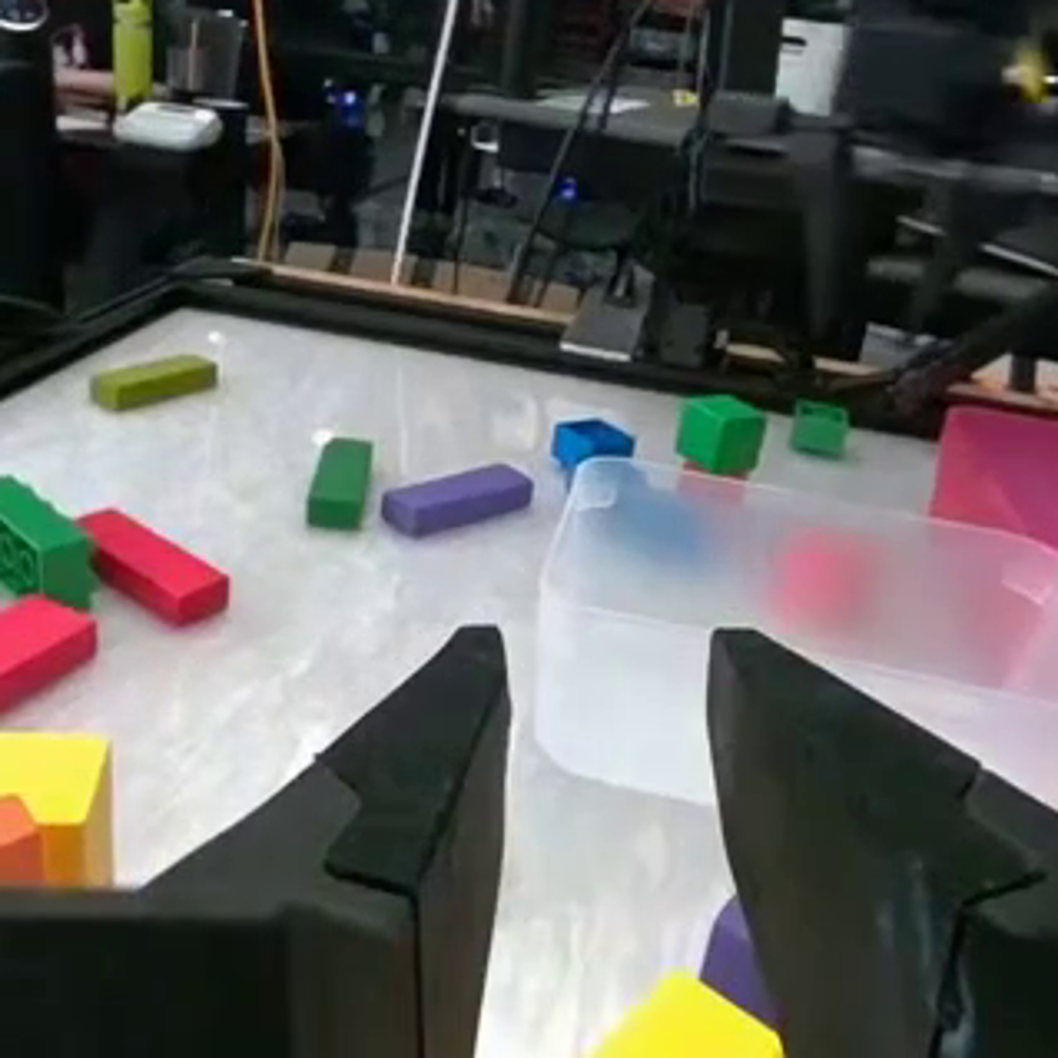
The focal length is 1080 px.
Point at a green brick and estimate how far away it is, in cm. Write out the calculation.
Location: (134, 386)
Endpoints: (91, 396), (214, 368)
Size in pixels = sqrt((214 - 91)**2 + (396 - 368)**2) = 126 px
Physical size ~ 7.2 cm
Distance = focal length * physical size / size in pixels = 1080 * 7.2 / 126 = 61.7 cm
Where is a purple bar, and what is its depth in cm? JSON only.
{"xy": [465, 499], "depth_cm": 51.4}
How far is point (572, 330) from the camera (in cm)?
77.0
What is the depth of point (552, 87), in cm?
115.0
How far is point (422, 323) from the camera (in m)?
0.780
